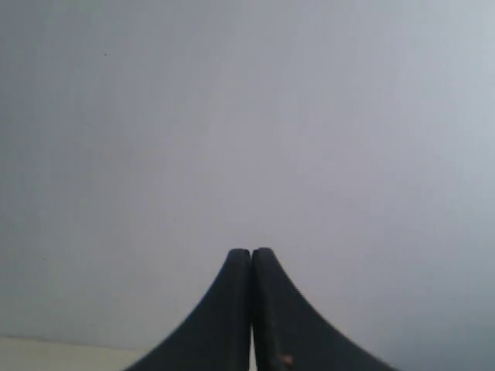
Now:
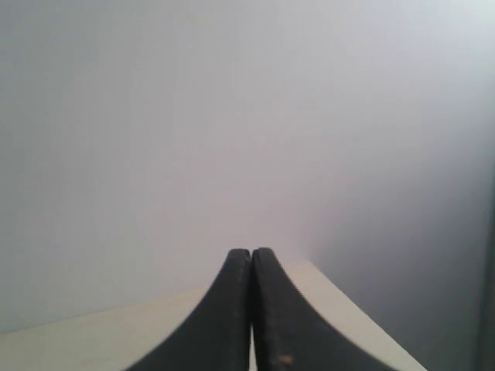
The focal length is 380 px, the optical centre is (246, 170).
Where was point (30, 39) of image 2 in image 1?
[160, 86]
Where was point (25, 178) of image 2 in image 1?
[111, 208]
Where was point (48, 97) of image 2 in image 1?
[157, 141]
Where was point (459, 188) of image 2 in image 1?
out of view
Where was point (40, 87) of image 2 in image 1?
[153, 131]
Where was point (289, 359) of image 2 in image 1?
on the gripper
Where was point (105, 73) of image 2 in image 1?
[216, 133]
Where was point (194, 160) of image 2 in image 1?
[272, 236]
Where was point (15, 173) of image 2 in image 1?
[104, 202]
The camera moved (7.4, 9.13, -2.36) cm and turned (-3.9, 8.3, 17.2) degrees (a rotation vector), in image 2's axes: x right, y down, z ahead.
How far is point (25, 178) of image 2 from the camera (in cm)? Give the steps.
Same point in image 1: (111, 208)
Lens distortion: small
Without the rotation = (111, 208) rotated by (3.9, -8.3, -17.2) degrees = (62, 233)
Parallax in y = 233 - 178 = 55 px
Pixels from centre = 233 - 170 = 63 px
Depth = (focal length * move down - pixels from centre * move ahead) / parallax = (380 * 9.13 - 63 * (-2.36)) / 55 = (3469.4 - (-148.68)) / 55 = 3618.08 / 55 = 65.8 cm
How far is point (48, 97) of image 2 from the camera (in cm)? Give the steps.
Same point in image 1: (157, 141)
Lens distortion: small
Without the rotation = (157, 141) rotated by (3.9, -8.3, -17.2) degrees = (88, 151)
Parallax in y = 151 - 97 = 54 px
Pixels from centre = 151 - 170 = -19 px
Depth = (focal length * move down - pixels from centre * move ahead) / parallax = (380 * 9.13 - (-19) * (-2.36)) / 54 = (3469.4 - 44.84) / 54 = 3424.56 / 54 = 63.4 cm
